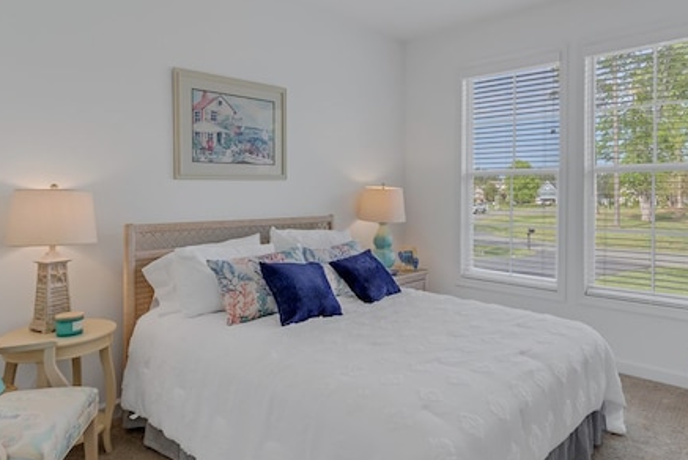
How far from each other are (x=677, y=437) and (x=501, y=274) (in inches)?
74.2

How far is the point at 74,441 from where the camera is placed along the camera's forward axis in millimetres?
2164

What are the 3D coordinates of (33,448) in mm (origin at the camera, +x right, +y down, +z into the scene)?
(-1086, 767, 1868)

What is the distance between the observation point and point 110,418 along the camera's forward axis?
274 centimetres

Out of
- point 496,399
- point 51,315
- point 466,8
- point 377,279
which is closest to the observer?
point 496,399

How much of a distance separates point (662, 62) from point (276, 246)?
9.86 feet

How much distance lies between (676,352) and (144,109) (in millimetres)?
3946

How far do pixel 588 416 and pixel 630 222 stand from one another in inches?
67.6

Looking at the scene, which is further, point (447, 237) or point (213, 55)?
point (447, 237)

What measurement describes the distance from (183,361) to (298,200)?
1854mm

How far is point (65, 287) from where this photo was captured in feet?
8.98

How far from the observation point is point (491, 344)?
2.21 metres

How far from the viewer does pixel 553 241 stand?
383 centimetres

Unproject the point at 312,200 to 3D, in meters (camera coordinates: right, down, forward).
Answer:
(-0.25, -0.26, 4.14)

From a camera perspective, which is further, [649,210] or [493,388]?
[649,210]

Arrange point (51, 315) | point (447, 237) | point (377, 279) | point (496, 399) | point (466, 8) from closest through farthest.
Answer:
point (496, 399)
point (51, 315)
point (377, 279)
point (466, 8)
point (447, 237)

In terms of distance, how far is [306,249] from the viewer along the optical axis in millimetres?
3202

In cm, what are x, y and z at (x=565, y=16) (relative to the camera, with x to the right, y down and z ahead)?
(176, -169, 355)

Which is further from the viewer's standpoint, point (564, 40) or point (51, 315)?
point (564, 40)

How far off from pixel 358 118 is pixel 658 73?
2455 mm

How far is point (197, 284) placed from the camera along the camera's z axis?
2.82m

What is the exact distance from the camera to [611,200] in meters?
3.48

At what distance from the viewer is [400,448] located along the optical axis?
58.5 inches
